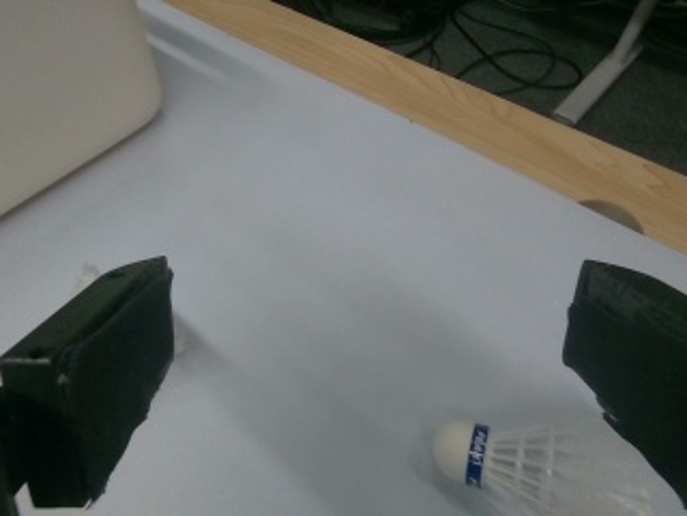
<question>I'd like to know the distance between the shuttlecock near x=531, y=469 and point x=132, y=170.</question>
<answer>29.6cm</answer>
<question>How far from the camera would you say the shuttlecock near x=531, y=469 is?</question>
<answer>18.5cm</answer>
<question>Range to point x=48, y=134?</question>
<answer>27.8cm</answer>
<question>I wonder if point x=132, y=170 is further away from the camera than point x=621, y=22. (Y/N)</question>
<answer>N</answer>
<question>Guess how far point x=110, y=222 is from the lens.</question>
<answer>29.3cm</answer>
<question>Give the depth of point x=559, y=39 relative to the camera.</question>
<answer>159.1cm</answer>
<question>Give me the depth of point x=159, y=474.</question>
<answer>21.1cm</answer>
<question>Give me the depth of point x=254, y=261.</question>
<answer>27.9cm</answer>
